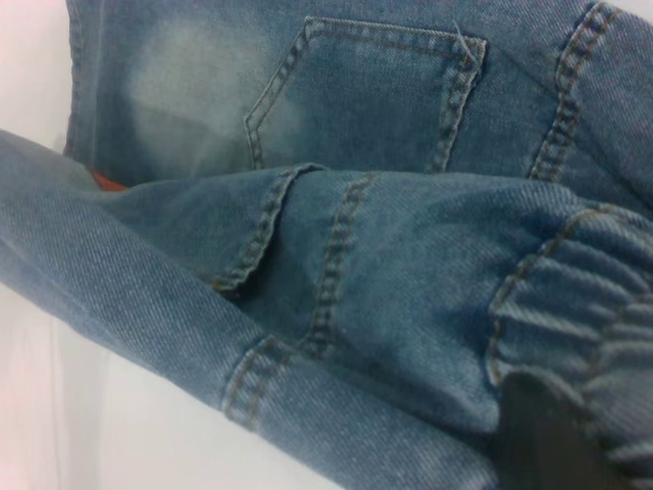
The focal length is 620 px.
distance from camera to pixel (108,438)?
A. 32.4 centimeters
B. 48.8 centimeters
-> B. 48.8 centimeters
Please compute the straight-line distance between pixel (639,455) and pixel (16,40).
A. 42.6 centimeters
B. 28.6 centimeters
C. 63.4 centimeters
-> C. 63.4 centimeters
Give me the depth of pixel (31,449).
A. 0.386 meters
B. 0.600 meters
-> B. 0.600 meters
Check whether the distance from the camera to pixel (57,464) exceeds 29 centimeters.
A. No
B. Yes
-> B. Yes
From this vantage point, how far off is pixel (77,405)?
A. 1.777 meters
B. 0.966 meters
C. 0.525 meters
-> C. 0.525 meters
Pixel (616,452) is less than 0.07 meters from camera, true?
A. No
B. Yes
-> A. No
